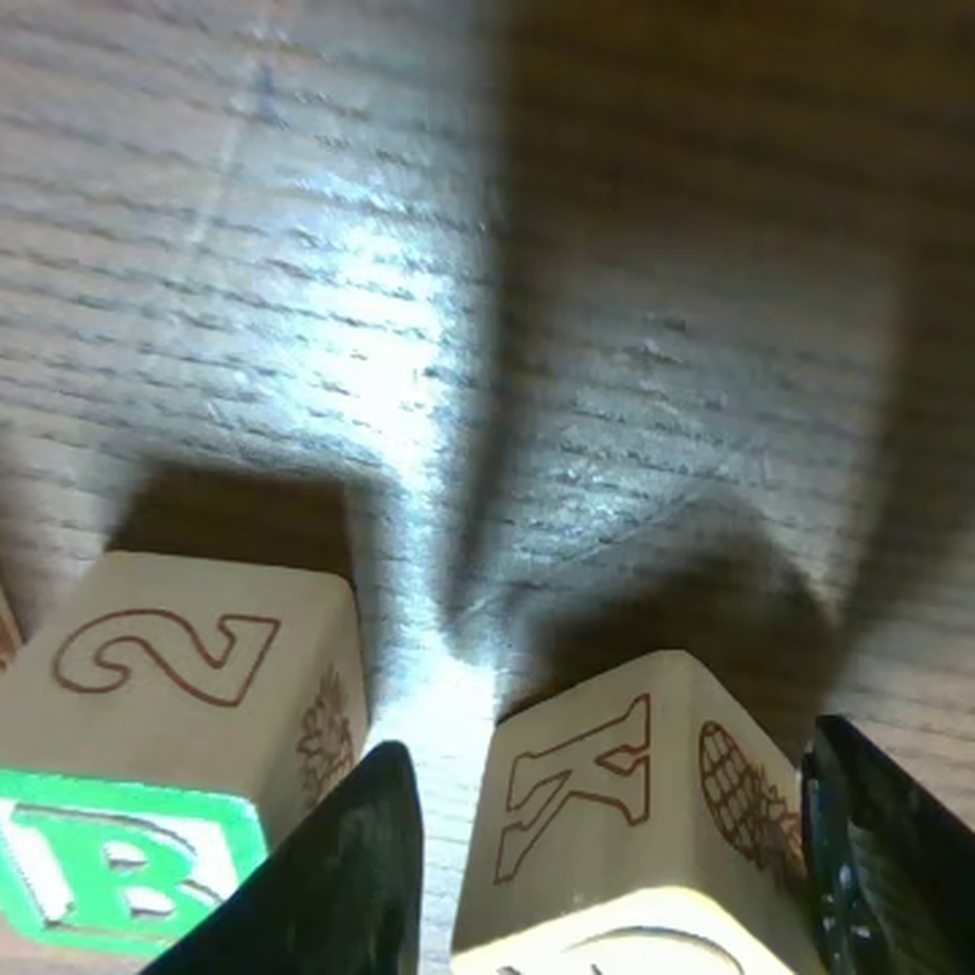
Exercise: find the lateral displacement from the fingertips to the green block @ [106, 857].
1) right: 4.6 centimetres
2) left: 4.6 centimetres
2
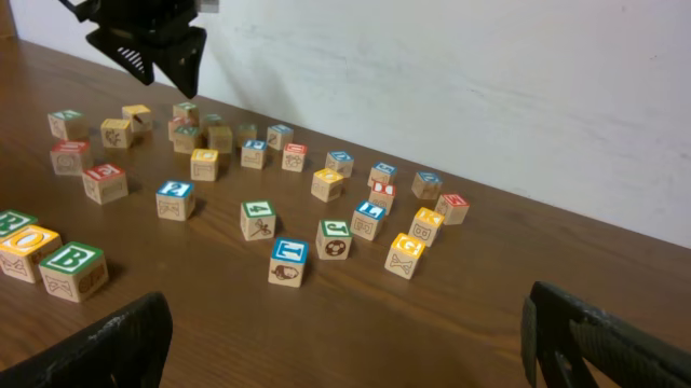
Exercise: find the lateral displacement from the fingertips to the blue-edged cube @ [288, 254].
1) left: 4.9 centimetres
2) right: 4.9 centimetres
1
